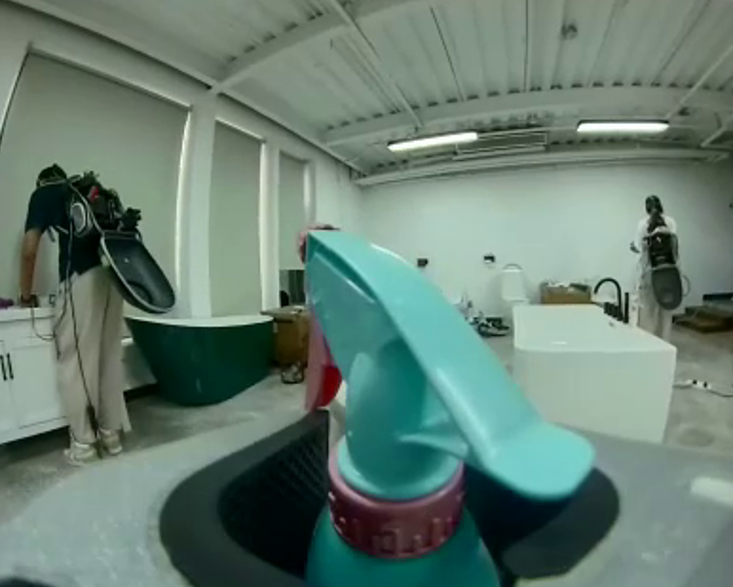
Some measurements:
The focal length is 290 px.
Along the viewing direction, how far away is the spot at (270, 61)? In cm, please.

196.5 centimeters.

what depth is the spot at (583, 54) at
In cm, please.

172.2 centimeters.

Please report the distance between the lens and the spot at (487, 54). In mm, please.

2022 millimeters.

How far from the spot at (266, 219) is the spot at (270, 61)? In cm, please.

169.9 centimeters.

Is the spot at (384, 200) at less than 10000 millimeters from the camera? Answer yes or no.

Yes.

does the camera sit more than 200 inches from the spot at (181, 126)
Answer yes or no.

No.

